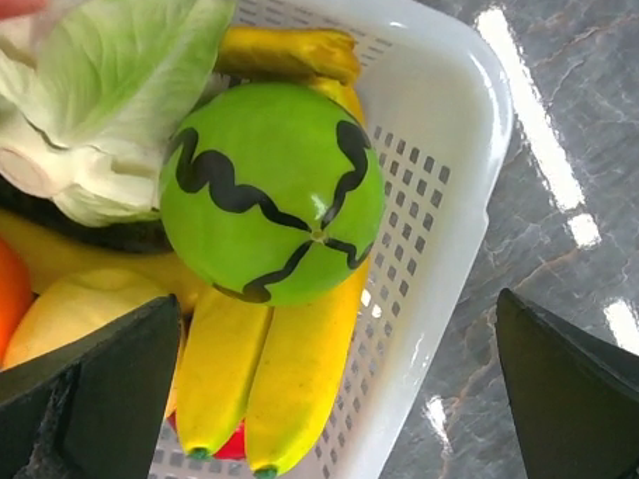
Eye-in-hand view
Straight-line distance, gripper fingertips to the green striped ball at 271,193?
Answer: 0.045 metres.
